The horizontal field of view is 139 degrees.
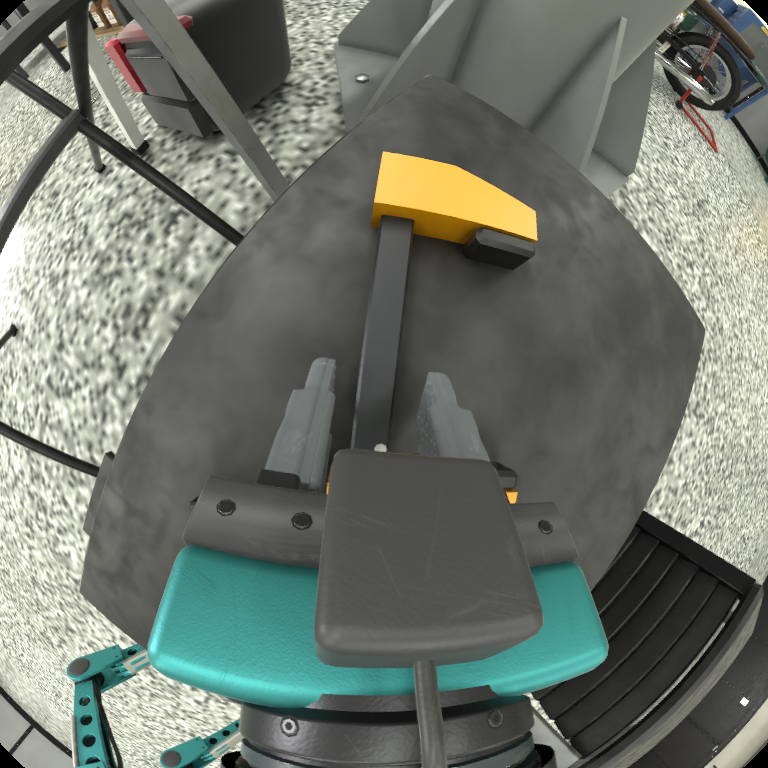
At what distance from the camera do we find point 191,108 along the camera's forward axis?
1.445 feet

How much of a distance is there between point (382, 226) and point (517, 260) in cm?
8.5

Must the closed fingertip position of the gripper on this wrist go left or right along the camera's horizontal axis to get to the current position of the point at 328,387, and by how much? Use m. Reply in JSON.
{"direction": "left", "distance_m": 0.020}

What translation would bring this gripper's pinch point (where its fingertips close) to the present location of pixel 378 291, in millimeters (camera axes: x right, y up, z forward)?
(0, 52, 8)

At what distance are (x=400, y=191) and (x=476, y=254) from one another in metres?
0.060

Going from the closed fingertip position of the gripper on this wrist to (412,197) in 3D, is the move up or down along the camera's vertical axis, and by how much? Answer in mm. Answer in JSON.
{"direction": "up", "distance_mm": 107}

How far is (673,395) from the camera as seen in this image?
213 millimetres

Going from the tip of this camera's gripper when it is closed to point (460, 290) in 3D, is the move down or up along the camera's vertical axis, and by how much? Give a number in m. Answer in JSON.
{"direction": "up", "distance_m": 0.061}

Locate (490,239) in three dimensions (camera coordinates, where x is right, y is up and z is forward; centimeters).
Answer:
(6.1, 8.2, 16.1)

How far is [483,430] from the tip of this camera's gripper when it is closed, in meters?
0.077

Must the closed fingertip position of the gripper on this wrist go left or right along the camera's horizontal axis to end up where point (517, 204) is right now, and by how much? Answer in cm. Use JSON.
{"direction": "right", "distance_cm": 8.6}

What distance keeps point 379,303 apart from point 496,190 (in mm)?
105

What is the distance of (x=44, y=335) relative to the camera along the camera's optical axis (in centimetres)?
53.8

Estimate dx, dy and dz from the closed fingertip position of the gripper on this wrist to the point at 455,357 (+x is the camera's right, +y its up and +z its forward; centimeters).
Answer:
(4.6, 1.9, 3.1)

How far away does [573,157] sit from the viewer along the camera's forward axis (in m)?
0.491

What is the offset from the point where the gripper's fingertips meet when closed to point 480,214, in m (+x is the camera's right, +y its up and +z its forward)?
(0.059, 0.101, 0.002)

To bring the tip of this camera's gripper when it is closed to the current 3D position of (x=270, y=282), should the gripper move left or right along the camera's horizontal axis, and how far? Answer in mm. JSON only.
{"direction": "left", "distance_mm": 66}

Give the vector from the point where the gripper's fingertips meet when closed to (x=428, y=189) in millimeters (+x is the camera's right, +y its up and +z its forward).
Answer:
(28, 114, -1)

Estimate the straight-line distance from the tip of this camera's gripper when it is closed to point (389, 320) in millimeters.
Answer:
38

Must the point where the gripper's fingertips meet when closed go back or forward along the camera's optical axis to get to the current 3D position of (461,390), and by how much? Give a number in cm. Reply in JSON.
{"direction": "forward", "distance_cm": 3.1}
